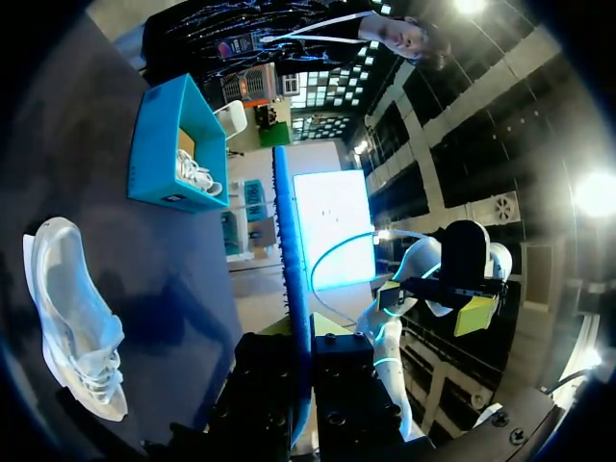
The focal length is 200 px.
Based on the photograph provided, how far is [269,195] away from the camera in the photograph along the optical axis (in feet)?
8.209

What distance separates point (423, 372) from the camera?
15.831 ft

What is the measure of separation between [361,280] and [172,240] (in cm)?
166.9

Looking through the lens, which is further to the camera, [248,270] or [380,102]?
[380,102]

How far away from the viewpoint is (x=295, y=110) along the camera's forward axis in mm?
6552

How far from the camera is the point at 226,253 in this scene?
1861 millimetres

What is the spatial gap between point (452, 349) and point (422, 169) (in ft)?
16.379

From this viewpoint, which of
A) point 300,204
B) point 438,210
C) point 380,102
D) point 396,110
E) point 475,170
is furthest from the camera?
point 380,102

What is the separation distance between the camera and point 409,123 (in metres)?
4.546

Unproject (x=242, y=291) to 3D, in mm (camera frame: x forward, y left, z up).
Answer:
(2144, 717, -619)

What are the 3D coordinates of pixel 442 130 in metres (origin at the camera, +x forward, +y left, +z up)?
(3.542, -3.220, 2.495)

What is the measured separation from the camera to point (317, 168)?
101.23 inches

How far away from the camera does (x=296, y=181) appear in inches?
68.38

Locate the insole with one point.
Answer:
[290, 269]

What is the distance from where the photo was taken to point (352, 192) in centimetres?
177.6

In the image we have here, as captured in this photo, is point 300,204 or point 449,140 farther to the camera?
point 449,140

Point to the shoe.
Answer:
(72, 322)

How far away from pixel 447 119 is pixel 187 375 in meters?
5.531

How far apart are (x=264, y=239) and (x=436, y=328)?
18.276ft
